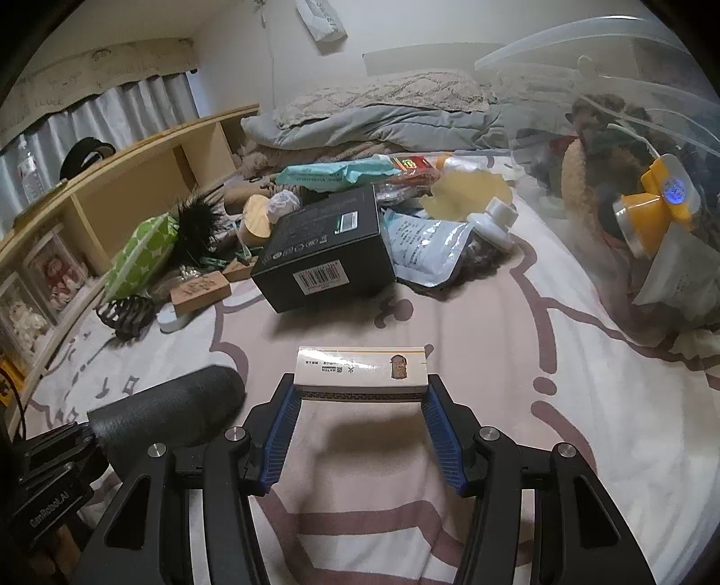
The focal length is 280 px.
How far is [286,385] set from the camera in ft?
0.347

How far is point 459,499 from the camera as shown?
0.097m

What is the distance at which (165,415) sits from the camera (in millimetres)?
117

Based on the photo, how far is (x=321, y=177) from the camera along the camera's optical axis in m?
0.294

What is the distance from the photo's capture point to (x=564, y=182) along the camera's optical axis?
19.9cm

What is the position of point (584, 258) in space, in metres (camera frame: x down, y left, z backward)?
(-0.045, -0.197, -0.187)

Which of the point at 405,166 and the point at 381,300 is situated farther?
the point at 405,166

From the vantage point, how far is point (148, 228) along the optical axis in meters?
0.253

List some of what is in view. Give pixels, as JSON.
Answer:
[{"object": "clear plastic bin", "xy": [630, 189]}]

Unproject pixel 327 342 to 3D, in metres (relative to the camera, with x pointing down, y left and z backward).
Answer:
(0.023, 0.025, -0.194)

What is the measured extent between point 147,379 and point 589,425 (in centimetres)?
34.4

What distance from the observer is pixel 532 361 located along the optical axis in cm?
14.1

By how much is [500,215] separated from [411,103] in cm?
65.1

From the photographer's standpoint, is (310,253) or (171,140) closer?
(310,253)

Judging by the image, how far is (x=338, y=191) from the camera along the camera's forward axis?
0.306 metres

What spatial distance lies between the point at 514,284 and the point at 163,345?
0.347 m

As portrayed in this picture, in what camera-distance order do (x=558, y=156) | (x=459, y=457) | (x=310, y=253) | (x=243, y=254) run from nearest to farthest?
(x=459, y=457)
(x=310, y=253)
(x=558, y=156)
(x=243, y=254)

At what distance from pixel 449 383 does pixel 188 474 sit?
0.132 meters
